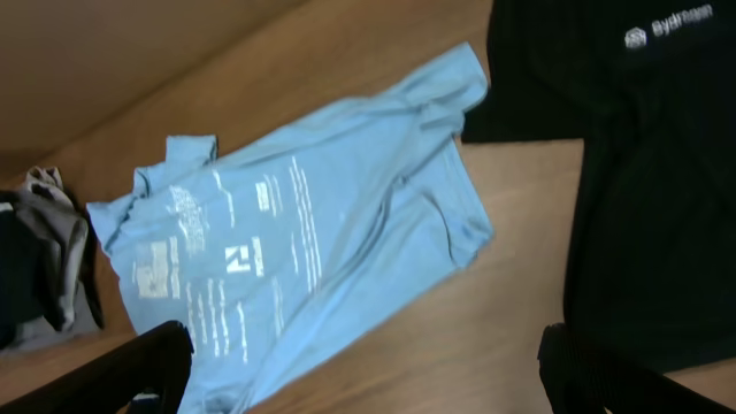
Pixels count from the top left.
wrist view, fingers at the black garment at 639,99, up or down? Tell me briefly. -> Shift up, then it points at the black garment at 639,99.
Along the direction of approach, how far does the black garment at 639,99 lie ahead of the tips? Tell me briefly. -> 32.6 centimeters from the fingertips.
Horizontally speaking, is the black garment at 639,99 right of the tool tip? (yes/no) -> Yes
